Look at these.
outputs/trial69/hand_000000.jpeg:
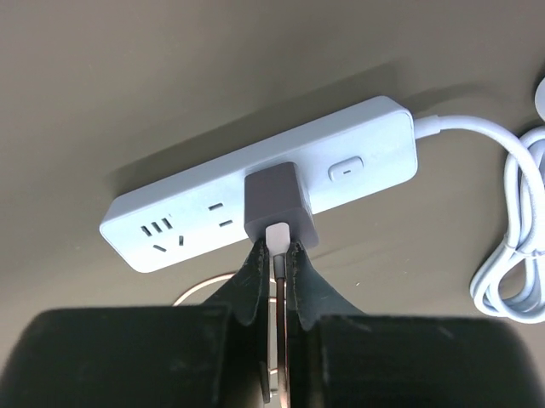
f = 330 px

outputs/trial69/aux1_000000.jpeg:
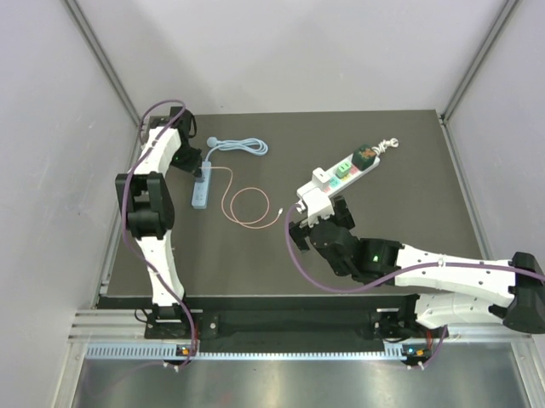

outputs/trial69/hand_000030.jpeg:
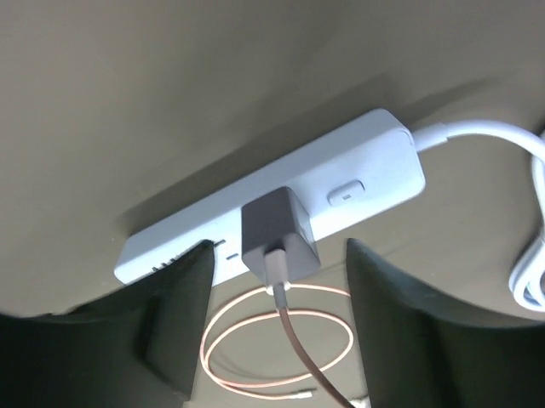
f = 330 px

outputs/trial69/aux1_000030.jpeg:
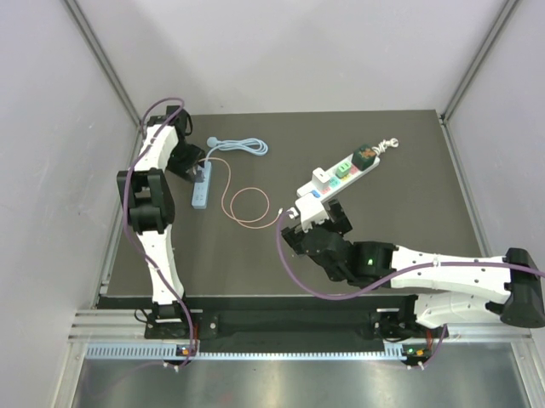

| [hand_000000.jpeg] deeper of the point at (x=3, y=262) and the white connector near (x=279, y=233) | the point at (x=3, y=262) |
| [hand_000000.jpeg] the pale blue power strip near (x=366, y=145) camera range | 166 millimetres |
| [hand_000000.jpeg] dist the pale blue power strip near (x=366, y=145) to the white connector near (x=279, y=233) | 68 millimetres |
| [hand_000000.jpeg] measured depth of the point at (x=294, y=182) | 149 millimetres |
